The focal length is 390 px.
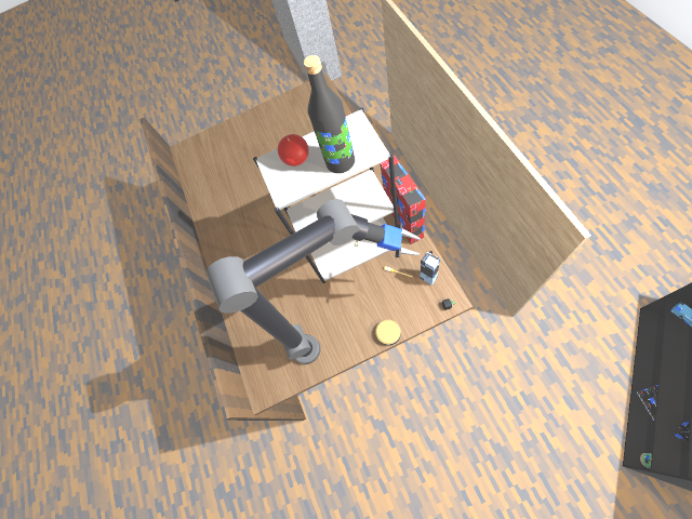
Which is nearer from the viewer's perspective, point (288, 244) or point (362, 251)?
point (288, 244)

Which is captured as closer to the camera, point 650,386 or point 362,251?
point 362,251

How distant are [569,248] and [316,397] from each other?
1356 mm

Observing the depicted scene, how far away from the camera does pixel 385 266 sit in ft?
4.71

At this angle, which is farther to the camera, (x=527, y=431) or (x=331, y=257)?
(x=527, y=431)

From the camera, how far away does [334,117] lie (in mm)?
803

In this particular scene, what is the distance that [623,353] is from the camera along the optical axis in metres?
1.82

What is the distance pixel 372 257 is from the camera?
1.46 metres

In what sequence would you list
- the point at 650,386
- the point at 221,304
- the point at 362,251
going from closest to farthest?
the point at 221,304 < the point at 362,251 < the point at 650,386

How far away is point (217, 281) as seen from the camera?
726 millimetres

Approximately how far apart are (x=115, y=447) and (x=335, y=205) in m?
1.98

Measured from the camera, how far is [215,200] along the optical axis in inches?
66.65

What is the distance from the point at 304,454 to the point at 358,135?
5.104 feet

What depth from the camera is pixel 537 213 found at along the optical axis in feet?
4.26

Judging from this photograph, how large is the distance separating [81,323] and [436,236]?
7.199 feet

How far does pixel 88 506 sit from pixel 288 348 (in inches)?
65.25

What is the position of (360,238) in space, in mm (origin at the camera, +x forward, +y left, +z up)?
(948, -36, 52)

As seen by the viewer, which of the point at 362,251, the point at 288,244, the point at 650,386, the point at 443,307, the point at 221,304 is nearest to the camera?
the point at 221,304

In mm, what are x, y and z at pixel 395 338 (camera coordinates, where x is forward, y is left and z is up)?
(1304, -166, -268)

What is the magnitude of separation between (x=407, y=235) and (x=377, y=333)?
43.5cm

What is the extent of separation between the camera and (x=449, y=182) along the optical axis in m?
1.93

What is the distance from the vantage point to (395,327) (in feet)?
4.33

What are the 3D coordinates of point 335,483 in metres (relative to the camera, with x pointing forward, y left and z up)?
(1.808, 0.048, -1.048)
